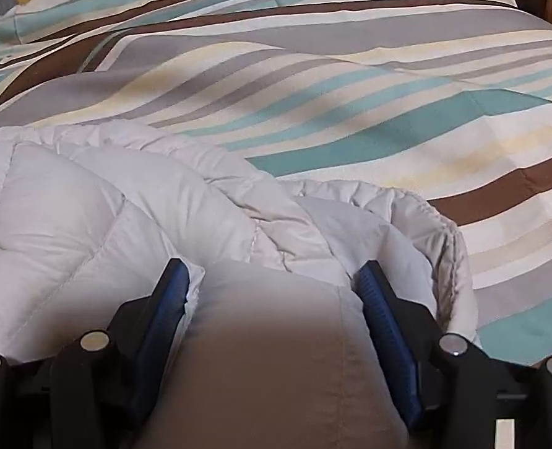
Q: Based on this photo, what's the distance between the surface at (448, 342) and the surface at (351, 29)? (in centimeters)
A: The surface at (448, 342) and the surface at (351, 29) sit about 23.8 cm from each other.
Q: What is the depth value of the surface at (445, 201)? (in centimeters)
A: Relative to the camera, the surface at (445, 201) sits at a depth of 16.6 cm.
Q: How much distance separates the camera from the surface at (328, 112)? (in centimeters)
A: Looking through the camera, the surface at (328, 112) is about 19.4 cm away.
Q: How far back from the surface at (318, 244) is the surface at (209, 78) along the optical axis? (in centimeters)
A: The surface at (209, 78) is more remote from the camera than the surface at (318, 244) by 8.5 cm.
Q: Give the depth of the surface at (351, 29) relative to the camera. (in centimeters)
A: Along the camera's viewing axis, the surface at (351, 29) is 24.6 cm out.
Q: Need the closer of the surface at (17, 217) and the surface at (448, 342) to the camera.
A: In this photo, of the surface at (17, 217) and the surface at (448, 342), the one closer to the camera is the surface at (448, 342).
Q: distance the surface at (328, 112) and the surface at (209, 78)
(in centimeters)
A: Going straight from the surface at (328, 112) to the surface at (209, 78) covers 7.4 cm.
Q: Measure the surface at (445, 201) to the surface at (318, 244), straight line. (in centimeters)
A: Measured point to point, the surface at (445, 201) and the surface at (318, 244) are 7.8 cm apart.
